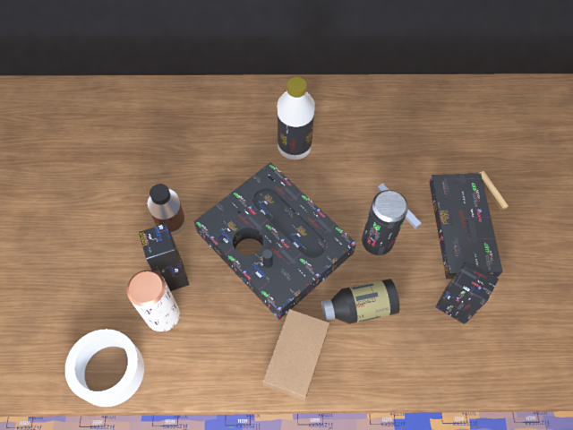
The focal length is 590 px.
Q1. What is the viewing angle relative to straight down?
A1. Roughly 26 deg.

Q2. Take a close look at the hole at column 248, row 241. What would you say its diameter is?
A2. Roughly 1.9 inches.

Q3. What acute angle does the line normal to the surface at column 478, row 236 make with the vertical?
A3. Roughly 0 deg.

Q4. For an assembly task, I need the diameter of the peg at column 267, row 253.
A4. Roughly 0.6 inches.

